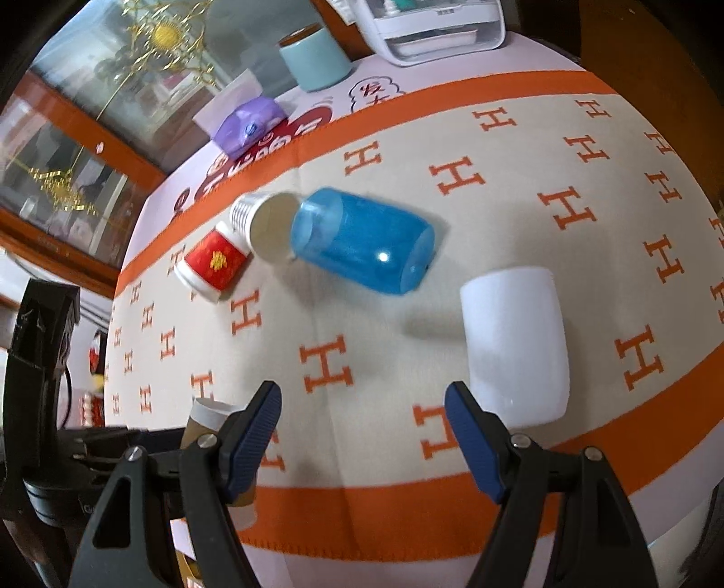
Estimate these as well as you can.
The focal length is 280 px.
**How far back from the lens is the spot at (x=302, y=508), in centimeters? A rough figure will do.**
The camera is 20 centimeters from the spot at (x=302, y=508).

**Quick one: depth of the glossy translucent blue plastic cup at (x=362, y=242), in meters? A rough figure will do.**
Its depth is about 0.19 meters.

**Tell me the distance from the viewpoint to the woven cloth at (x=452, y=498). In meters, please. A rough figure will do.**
About 0.16 meters.

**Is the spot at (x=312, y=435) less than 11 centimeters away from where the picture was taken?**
No.

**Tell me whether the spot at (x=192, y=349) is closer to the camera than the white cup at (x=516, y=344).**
No.

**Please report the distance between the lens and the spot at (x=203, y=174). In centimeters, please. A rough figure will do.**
Depth: 46 centimeters.

